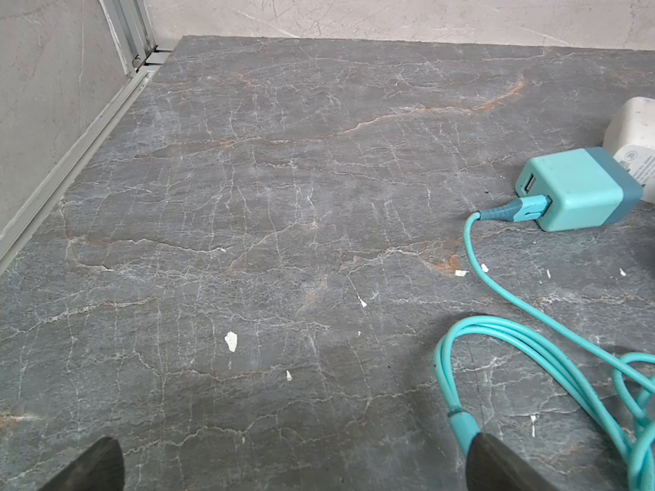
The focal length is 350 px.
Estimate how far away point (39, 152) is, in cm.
31.9
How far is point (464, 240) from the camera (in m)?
0.19
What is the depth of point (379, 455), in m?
0.15
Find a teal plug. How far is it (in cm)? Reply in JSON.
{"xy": [590, 191], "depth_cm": 19.3}
